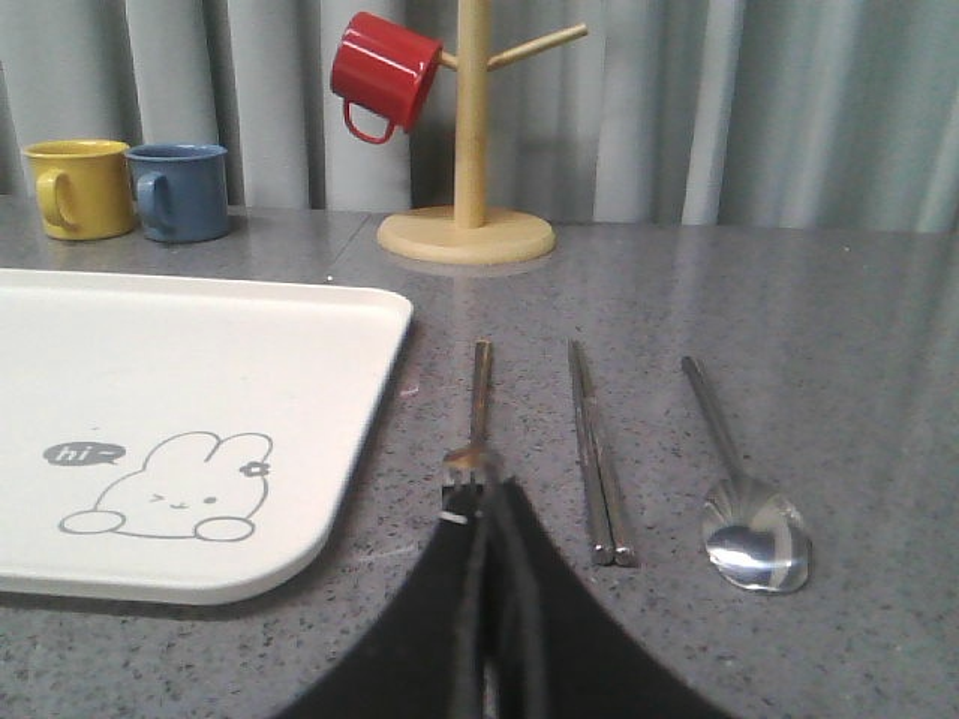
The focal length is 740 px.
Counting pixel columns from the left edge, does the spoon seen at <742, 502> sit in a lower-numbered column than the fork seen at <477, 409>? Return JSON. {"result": "no"}
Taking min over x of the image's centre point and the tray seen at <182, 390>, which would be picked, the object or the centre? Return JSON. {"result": "the object"}
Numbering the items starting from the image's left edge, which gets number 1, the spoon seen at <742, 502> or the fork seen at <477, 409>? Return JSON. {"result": "the fork"}
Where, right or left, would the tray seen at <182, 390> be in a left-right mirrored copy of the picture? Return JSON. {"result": "right"}
